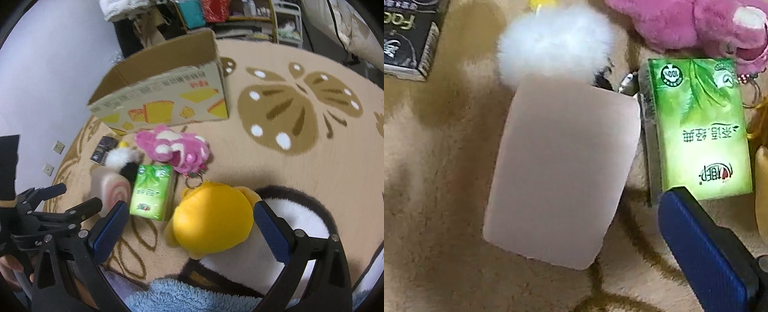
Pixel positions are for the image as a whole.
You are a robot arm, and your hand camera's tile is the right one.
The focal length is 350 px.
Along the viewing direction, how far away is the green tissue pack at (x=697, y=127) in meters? 0.165
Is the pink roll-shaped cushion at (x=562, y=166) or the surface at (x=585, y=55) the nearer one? pink roll-shaped cushion at (x=562, y=166)
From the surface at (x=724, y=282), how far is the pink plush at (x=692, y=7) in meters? 0.140
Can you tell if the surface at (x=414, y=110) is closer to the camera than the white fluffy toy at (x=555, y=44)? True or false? False.
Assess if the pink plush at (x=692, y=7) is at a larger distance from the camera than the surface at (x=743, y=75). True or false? False.
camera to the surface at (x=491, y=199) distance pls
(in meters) 0.139
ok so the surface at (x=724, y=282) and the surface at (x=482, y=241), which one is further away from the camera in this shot surface at (x=482, y=241)
